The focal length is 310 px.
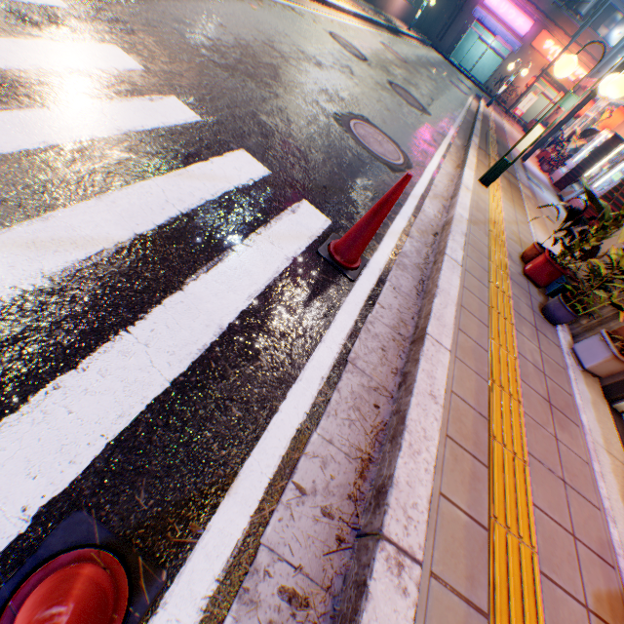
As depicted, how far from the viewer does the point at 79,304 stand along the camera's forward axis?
1.44 m

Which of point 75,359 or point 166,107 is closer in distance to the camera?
point 75,359

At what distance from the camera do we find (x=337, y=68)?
6.47m

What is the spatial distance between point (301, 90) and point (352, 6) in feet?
41.3

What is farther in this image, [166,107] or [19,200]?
[166,107]

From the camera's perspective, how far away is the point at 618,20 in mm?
24484

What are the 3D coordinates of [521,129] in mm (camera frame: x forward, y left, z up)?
(22750, -15250, 13330)

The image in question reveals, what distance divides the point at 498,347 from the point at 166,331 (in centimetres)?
261

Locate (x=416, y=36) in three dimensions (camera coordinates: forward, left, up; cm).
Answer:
(2373, -797, 2095)

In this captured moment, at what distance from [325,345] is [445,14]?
128 feet

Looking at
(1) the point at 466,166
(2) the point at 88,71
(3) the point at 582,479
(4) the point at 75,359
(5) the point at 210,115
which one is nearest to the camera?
(4) the point at 75,359

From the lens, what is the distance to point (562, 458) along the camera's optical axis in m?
2.25

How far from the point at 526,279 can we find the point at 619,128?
45.4 feet

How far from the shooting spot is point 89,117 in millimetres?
2146

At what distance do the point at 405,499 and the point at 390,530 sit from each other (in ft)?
0.54

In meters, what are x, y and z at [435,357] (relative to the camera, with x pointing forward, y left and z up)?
(2.19, -0.86, -0.32)

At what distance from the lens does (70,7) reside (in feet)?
9.21

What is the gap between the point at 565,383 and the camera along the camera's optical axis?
9.69ft

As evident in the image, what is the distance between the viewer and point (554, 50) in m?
26.3

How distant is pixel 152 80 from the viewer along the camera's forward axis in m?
2.79

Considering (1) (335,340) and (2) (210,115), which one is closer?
(1) (335,340)

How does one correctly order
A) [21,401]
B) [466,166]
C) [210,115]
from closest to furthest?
[21,401] → [210,115] → [466,166]

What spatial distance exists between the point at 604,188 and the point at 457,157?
5.13 m
